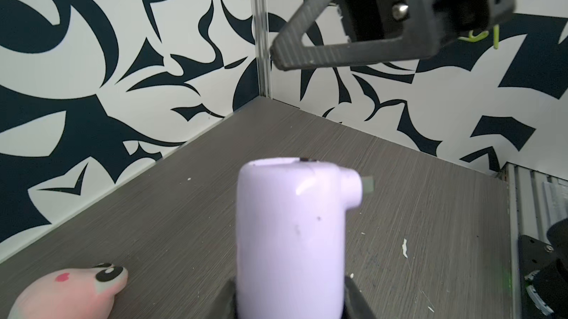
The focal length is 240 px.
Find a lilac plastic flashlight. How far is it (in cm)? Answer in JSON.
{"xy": [296, 195], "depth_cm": 6.5}
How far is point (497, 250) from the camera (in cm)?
41.5
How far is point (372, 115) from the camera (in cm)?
72.6
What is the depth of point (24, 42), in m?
0.363
